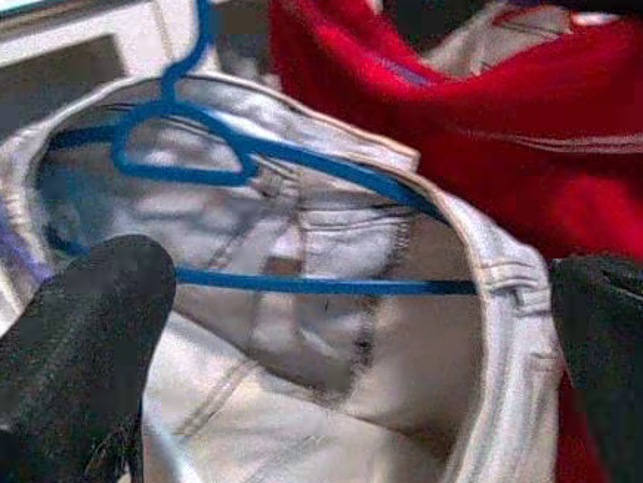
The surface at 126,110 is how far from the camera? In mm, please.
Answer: 279
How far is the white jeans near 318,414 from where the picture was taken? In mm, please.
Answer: 305
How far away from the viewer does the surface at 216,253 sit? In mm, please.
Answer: 299
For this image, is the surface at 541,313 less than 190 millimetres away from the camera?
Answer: no
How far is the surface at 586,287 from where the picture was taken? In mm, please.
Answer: 91
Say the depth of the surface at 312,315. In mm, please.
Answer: 308
